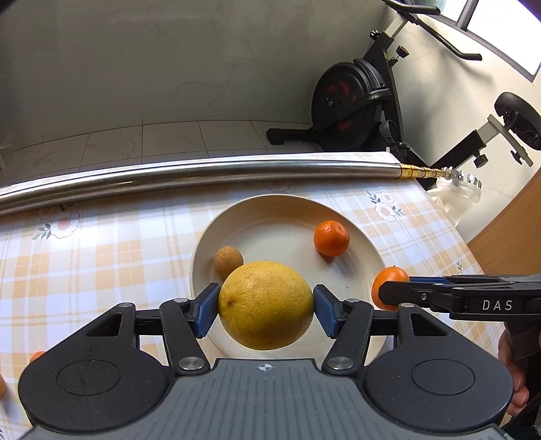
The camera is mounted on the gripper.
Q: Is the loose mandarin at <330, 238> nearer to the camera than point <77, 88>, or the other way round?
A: the loose mandarin at <330, 238>
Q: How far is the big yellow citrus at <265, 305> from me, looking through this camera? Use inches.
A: 4.6 inches
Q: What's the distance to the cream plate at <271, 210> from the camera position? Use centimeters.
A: 27.1 centimeters
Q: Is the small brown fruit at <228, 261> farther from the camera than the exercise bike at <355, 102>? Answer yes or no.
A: no
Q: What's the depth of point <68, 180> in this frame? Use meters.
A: 0.216 meters
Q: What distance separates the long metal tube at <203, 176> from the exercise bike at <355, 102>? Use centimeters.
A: 93.7 centimeters
